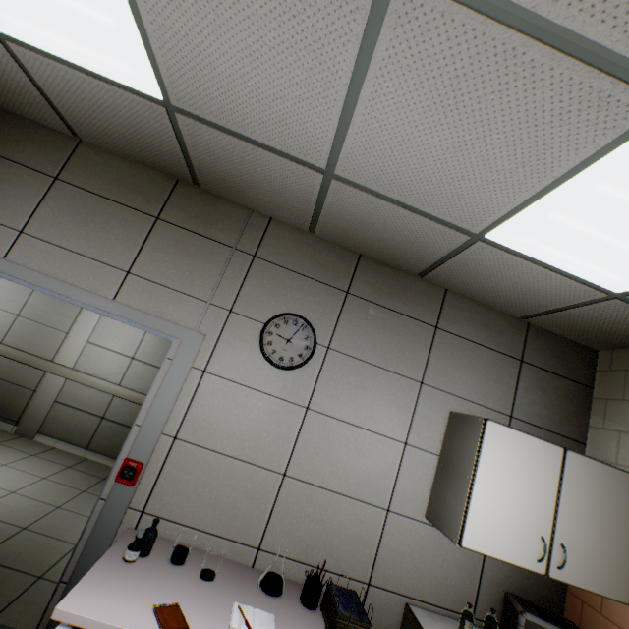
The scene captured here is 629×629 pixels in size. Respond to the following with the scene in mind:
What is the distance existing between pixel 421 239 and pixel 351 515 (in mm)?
2035

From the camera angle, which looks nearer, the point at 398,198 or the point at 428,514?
the point at 398,198

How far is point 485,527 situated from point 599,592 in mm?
850

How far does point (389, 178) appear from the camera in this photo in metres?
1.75

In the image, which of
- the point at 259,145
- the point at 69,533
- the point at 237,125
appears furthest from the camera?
the point at 69,533

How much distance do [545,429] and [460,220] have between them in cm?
201

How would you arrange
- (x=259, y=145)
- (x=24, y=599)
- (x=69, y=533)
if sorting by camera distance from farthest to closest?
1. (x=69, y=533)
2. (x=24, y=599)
3. (x=259, y=145)

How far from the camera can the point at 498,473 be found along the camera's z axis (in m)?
2.04

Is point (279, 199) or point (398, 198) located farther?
point (279, 199)

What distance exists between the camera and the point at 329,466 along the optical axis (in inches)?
91.4

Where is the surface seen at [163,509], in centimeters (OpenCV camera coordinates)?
(-101, 131, 211)

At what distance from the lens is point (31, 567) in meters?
2.56

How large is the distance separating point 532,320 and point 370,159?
6.99 feet

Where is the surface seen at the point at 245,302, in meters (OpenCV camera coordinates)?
(-0.54, -0.10, 2.47)

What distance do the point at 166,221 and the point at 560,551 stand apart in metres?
3.58

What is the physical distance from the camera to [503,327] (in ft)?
9.05

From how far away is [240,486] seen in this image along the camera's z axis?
2205 millimetres

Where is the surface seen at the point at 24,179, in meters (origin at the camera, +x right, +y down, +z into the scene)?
(-2.22, -1.03, 2.40)

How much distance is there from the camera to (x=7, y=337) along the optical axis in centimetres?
501

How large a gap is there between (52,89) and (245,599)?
3369mm

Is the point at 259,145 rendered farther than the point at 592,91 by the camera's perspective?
Yes

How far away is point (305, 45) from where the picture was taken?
1238mm

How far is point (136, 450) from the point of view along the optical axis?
2139 millimetres
